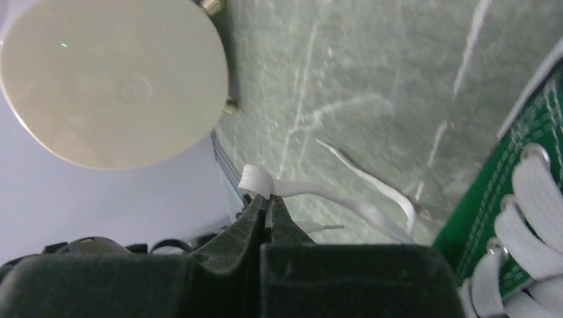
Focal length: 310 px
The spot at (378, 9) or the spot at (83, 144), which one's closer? The spot at (378, 9).
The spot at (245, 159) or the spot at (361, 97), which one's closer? The spot at (361, 97).
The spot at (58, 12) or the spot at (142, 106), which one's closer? The spot at (58, 12).
